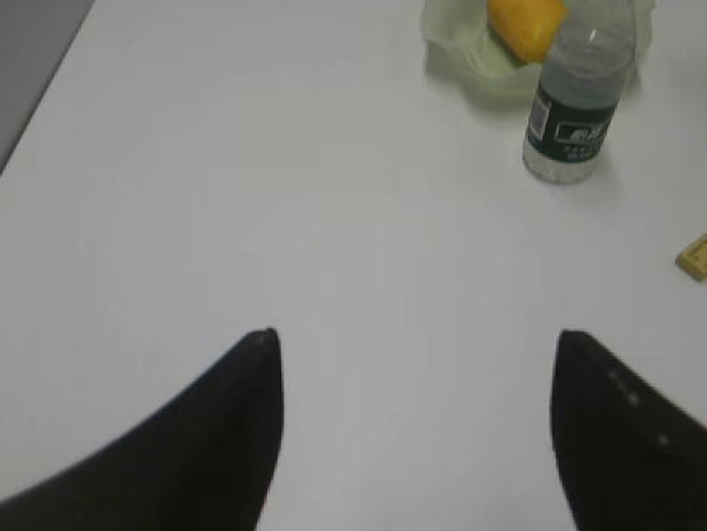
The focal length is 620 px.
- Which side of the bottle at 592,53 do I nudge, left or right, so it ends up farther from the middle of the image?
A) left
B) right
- A)
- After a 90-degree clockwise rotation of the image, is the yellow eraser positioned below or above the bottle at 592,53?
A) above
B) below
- B)
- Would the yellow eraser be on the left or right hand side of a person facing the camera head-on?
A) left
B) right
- A)
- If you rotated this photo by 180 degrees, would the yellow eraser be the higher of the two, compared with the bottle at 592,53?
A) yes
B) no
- A)
